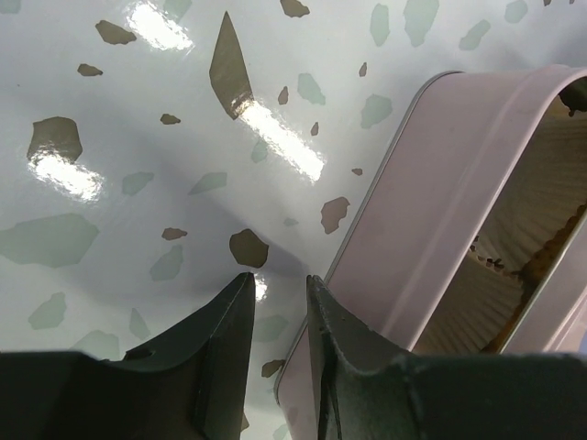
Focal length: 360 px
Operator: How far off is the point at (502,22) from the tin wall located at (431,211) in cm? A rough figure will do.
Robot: 9 centimetres
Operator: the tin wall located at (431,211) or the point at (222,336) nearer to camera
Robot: The point at (222,336)
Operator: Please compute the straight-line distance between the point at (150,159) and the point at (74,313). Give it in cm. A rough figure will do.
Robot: 7 centimetres
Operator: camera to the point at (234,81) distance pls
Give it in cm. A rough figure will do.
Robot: 12 centimetres
